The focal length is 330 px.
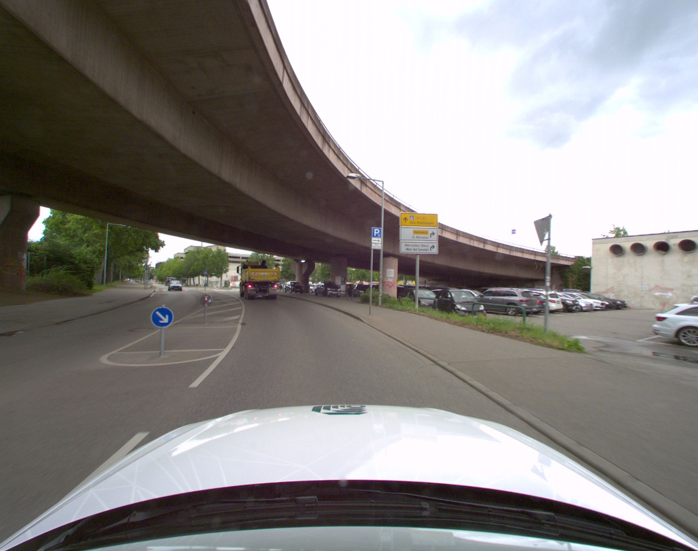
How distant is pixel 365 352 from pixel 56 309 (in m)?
16.5

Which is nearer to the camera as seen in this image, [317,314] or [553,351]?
[553,351]

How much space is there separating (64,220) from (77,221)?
13.3ft

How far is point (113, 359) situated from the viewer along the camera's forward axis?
6.28 m

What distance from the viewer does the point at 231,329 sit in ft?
33.7

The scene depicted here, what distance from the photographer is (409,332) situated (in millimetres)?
9142

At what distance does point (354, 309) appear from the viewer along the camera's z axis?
16.3m

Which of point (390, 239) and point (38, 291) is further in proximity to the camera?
point (390, 239)

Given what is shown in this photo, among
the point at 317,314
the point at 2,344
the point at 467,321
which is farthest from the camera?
the point at 317,314

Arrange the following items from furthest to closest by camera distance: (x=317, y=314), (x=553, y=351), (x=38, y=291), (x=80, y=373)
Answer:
1. (x=38, y=291)
2. (x=317, y=314)
3. (x=553, y=351)
4. (x=80, y=373)

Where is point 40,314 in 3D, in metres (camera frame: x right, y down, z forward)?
(-12.64, 1.60, 12.87)

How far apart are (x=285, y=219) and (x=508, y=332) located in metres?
16.6

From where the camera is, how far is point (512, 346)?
23.3 ft

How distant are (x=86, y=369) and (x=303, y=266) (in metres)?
43.2

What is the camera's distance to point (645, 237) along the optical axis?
101ft

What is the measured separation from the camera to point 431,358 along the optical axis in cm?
622

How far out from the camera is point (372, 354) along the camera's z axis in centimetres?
675

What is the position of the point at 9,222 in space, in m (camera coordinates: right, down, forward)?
(-20.90, -3.22, 19.33)

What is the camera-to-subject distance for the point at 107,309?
16.9m

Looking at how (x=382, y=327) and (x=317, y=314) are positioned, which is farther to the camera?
(x=317, y=314)

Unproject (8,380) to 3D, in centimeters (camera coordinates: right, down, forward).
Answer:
(-535, 163, 490)

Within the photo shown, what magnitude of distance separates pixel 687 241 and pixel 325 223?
29903 millimetres

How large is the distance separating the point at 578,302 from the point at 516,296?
813cm
